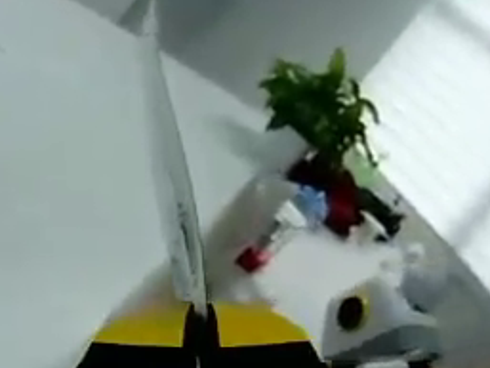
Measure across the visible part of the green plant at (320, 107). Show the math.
Real size ≈ 27.9 cm
Edges: (314, 71), (330, 167)
Size in pixels = sqrt((330 - 314)^2 + (167 - 71)^2) = 97 px
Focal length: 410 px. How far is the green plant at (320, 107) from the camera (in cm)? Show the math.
Distance from the camera = focal length * real size / size in pixels = 410 * 27.9 / 97 = 117.9 cm
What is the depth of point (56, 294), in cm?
28.3
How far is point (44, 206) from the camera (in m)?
0.36
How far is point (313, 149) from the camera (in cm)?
112.4
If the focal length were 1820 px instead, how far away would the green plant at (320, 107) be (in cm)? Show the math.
Distance from the camera = focal length * real size / size in pixels = 1820 * 27.9 / 97 = 523.5 cm
